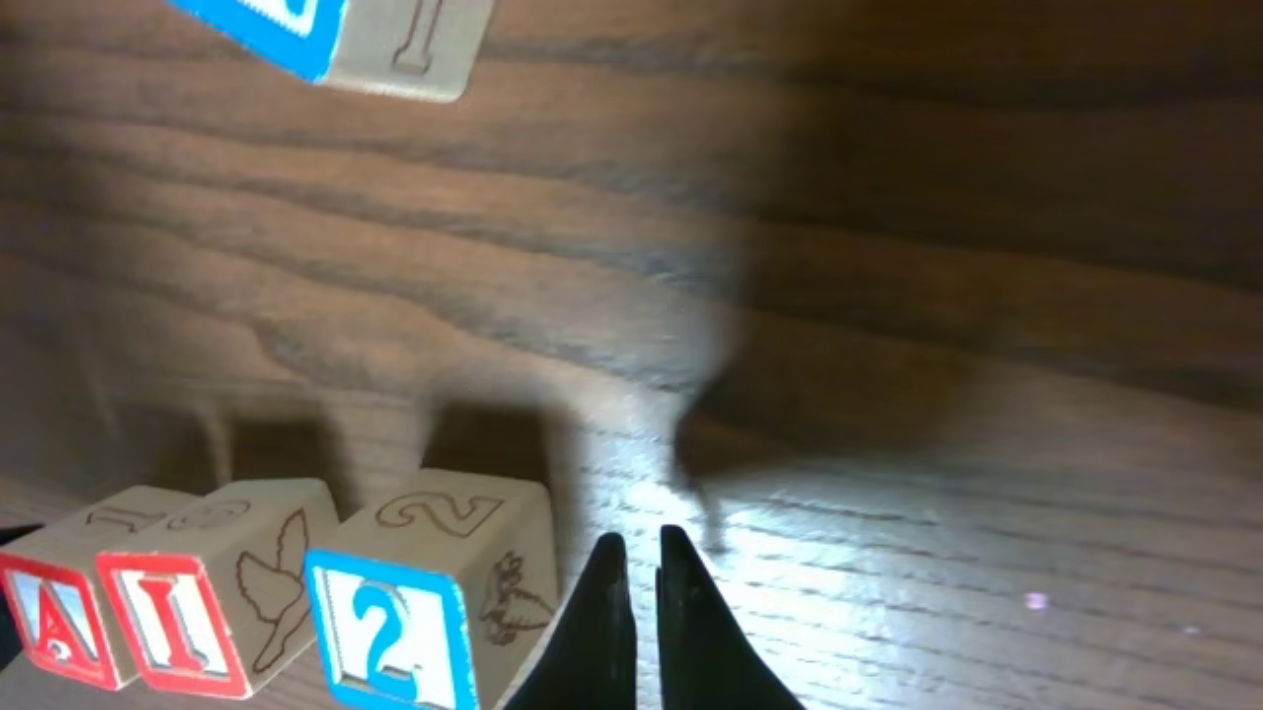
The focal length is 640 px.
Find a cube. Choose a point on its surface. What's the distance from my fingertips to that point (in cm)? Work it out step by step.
Where the fingertips would meet: pixel (624, 587), depth ≈ 9.5 cm
Cube: pixel (431, 574), depth ≈ 9.3 cm
Forward = object depth - fingertip depth = 9.3 - 9.5 = -0.2 cm
Right of the fingertips ≈ -2.8 cm
Down from the fingertips ≈ -0.2 cm
Distance = √(forward² + right² + down²) = √((-0.2)² + (-2.8)² + (-0.2)²) = 2.8 cm
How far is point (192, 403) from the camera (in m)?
0.145
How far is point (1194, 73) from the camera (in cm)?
7.4
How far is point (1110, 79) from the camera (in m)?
0.076
